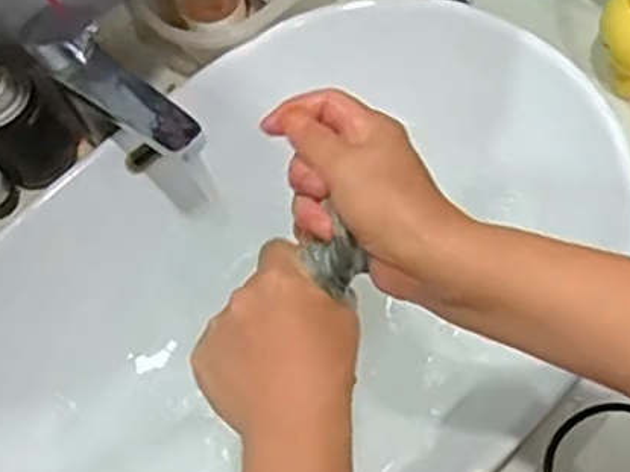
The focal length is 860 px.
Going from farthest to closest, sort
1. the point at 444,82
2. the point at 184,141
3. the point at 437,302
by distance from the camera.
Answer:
the point at 444,82 → the point at 184,141 → the point at 437,302

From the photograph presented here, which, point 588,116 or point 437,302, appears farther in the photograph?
point 588,116

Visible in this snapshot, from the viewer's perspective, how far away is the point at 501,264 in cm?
40.5

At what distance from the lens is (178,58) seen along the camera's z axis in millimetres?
795

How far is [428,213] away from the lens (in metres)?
0.422

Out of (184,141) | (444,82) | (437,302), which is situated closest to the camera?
(437,302)

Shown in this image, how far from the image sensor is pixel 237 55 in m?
0.744

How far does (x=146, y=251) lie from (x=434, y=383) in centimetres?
26.6

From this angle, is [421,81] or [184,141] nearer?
[184,141]

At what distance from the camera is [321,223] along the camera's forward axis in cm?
44.9

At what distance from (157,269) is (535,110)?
33.9cm

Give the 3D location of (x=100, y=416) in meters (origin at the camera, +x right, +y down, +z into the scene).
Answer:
(-0.171, 0.145, 0.703)

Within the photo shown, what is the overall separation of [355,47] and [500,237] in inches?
13.89

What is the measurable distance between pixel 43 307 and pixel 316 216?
34.7 centimetres

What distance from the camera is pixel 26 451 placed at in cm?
66.3

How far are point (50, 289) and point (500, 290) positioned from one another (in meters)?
0.433

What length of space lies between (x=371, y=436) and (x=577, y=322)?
32.3 centimetres

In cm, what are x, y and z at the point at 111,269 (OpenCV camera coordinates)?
(-16.8, 2.8, 72.9)

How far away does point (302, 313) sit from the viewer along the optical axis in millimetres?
443

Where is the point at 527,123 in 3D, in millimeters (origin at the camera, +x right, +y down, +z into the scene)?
(171, -90, 686)

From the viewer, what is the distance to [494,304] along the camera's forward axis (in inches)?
15.92

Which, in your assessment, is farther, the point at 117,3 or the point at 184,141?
the point at 117,3

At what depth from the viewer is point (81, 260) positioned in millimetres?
723
